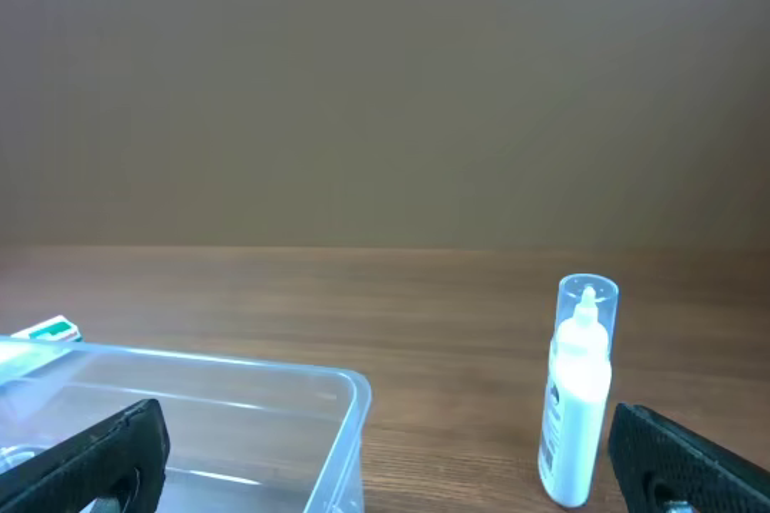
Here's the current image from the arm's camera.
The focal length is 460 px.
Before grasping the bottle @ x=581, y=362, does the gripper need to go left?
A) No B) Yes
A) No
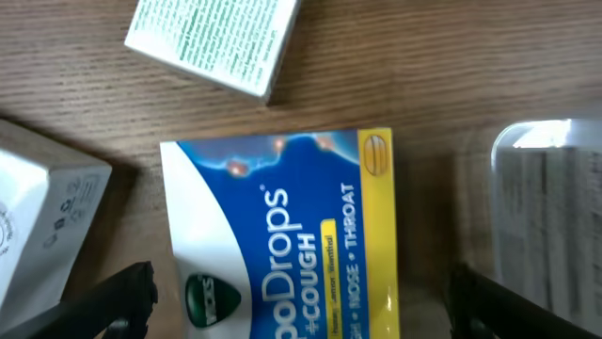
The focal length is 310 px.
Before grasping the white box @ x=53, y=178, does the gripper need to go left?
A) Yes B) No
A) Yes
